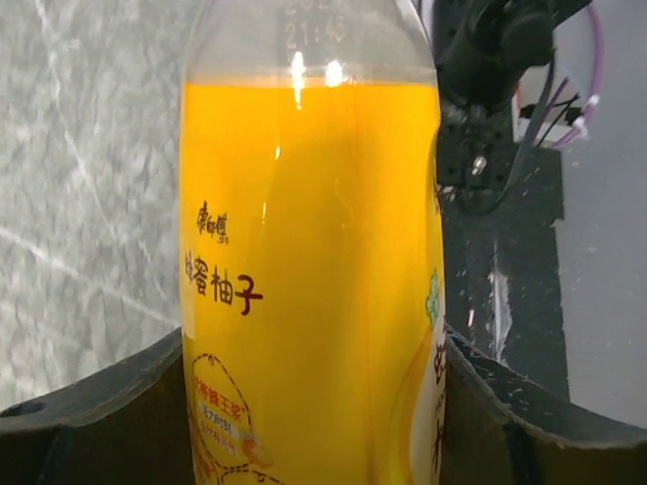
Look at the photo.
The bottle at pixel [310, 277] and the spot at [93, 74] sit about 391 mm from each other.
From where the picture was taken, the spot at [500, 257] is about 368 mm away.
The depth of the bottle at pixel [310, 277] is 77 mm.
The estimated depth of the spot at [226, 183] from the camera is 78 mm.
Along the camera's viewing axis, the spot at [93, 74] is 396 mm out.
The estimated depth of the spot at [553, 152] from the camera is 409 mm.
Of the spot at [131, 62] and the spot at [383, 183], the more distant from the viewpoint is the spot at [131, 62].
